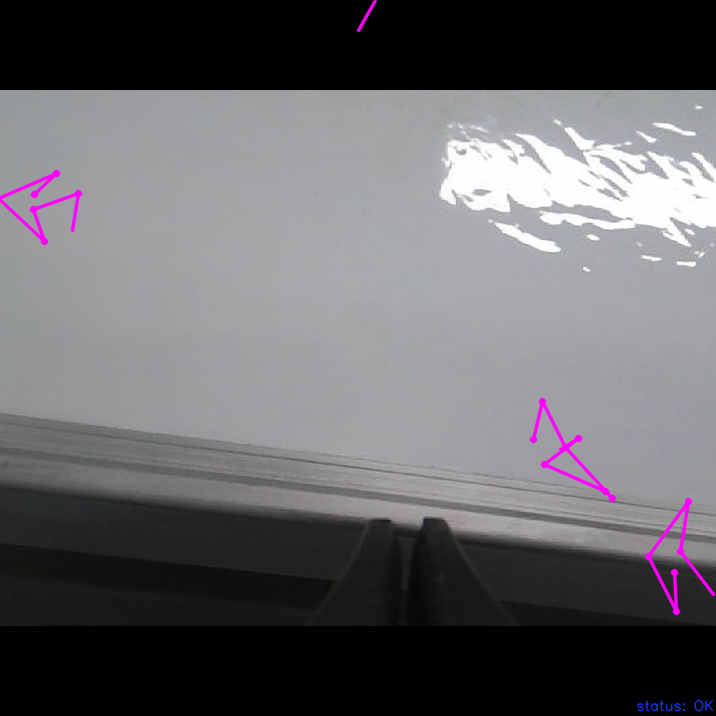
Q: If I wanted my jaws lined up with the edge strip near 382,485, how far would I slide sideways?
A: 0.3 inches to the left
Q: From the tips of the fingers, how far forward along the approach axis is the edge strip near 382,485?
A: approximately 3.0 inches
